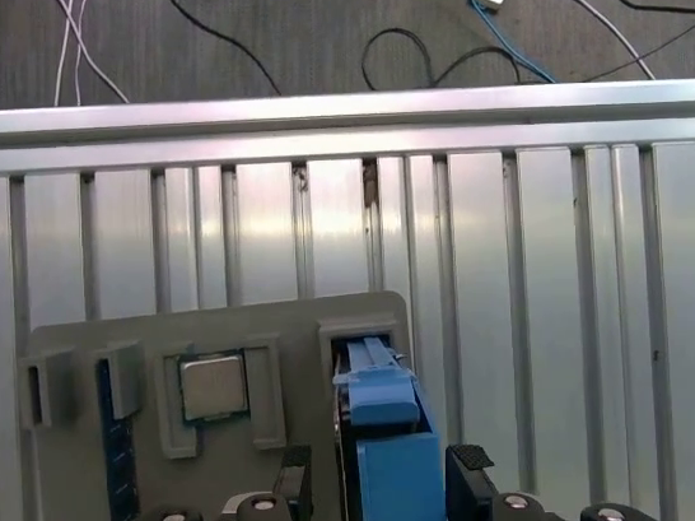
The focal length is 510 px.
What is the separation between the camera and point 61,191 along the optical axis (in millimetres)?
285

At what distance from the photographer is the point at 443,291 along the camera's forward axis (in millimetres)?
286

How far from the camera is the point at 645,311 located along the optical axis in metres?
0.29

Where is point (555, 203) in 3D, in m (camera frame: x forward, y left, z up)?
(0.289, -0.119, 0.033)

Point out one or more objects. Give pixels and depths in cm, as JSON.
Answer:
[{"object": "disk", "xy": [392, 464], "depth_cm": 12.3}, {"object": "blue memory stick", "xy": [116, 464], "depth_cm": 25.1}, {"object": "slatted metal table", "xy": [542, 291], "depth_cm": 28.6}, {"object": "processor chip", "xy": [213, 387], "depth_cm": 26.2}, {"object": "grey holder tray", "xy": [264, 324], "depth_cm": 27.3}]

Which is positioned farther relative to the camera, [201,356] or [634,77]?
[634,77]

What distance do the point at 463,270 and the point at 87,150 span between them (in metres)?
0.22

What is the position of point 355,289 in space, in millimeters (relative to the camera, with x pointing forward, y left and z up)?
(284, -5, -16)

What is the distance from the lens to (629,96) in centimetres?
28.9

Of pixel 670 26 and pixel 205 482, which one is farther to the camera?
pixel 670 26

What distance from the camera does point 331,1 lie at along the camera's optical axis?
115.2cm

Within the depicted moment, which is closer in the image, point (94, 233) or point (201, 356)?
point (201, 356)

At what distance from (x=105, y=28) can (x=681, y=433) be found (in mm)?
1297

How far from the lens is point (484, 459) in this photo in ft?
0.44

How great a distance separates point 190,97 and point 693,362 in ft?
3.62

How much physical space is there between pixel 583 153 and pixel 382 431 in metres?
0.23

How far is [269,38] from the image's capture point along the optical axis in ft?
3.77

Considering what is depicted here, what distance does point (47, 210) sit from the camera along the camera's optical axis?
284mm
